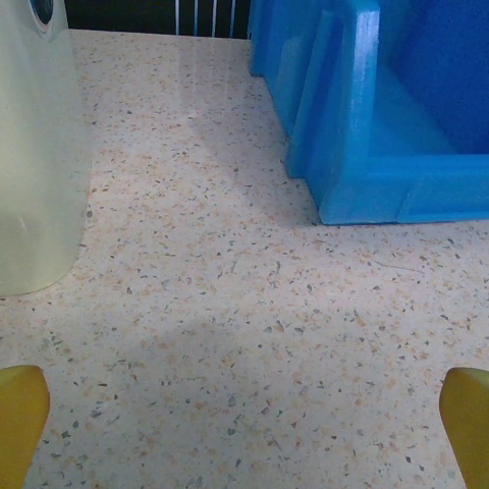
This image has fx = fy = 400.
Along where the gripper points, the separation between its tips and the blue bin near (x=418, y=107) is 11 inches.
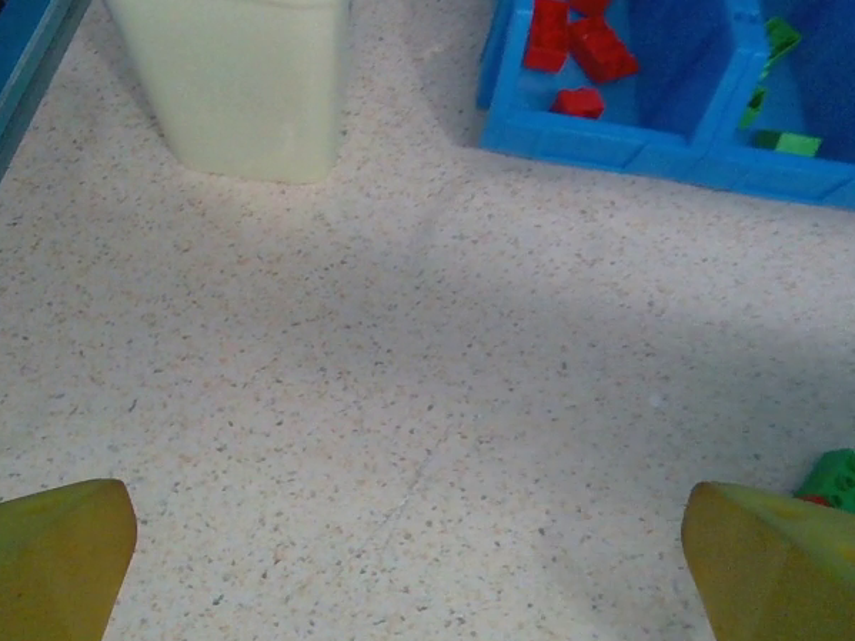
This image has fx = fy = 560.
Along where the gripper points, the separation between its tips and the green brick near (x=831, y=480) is 7 inches.
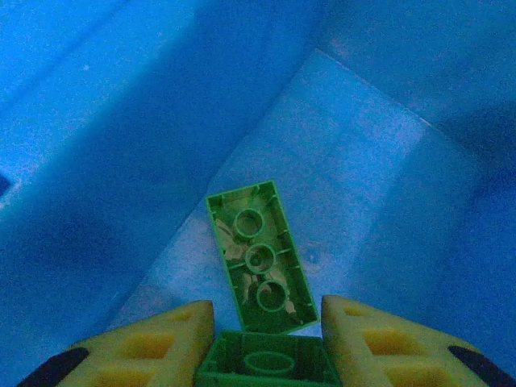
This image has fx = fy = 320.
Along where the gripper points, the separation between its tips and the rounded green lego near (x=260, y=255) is 2 inches.
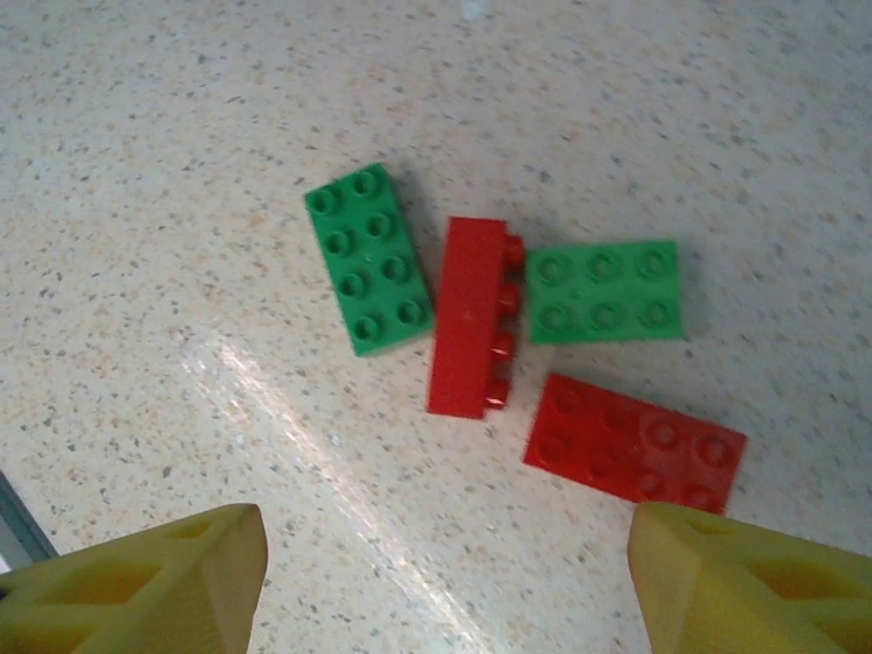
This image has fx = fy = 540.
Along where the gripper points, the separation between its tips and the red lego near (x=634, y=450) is 3 inches.
